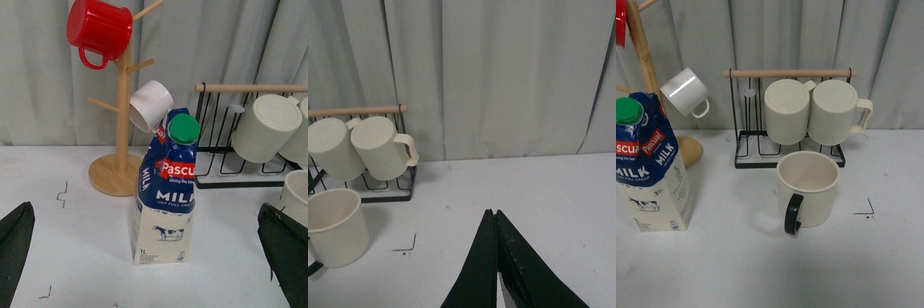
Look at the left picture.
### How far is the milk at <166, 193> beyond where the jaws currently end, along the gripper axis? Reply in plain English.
Looking down the gripper's axis, the fingertips are behind the milk at <166, 193> by 148 mm.

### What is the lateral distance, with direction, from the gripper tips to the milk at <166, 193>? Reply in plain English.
The sideways correction needed to align the end effector with the milk at <166, 193> is 43 mm right.

